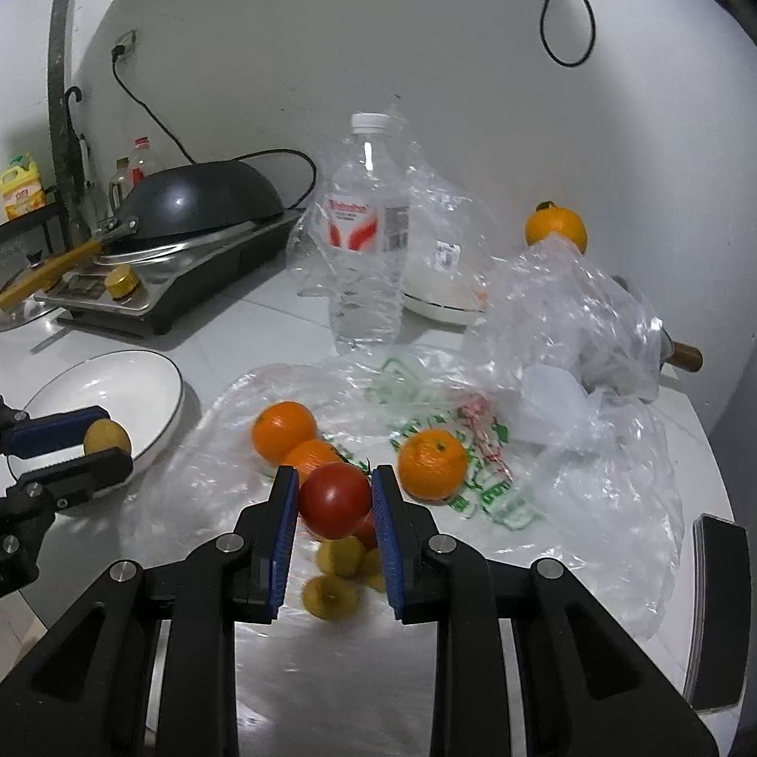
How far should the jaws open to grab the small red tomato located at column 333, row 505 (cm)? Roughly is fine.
2cm
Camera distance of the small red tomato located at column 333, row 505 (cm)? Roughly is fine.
11cm
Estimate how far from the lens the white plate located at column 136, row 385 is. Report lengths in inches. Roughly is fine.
12in
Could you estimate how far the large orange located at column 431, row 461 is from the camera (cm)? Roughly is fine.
20cm
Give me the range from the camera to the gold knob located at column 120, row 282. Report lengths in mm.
324mm
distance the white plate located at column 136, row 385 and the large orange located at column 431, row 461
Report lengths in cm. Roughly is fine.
27cm
